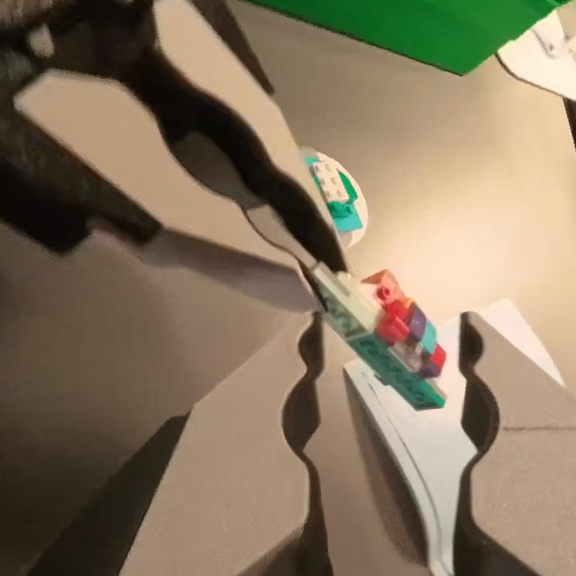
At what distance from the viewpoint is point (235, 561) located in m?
0.07

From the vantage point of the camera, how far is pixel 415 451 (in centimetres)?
25.5

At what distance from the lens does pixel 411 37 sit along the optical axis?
382 millimetres

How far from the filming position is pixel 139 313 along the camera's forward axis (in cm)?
23.5

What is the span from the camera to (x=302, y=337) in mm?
122

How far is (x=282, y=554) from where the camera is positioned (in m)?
0.07

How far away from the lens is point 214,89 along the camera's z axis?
165mm

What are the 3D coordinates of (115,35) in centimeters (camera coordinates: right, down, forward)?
(-4.6, -7.1, 16.9)

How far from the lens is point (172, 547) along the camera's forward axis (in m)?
0.07

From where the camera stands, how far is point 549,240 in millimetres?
418
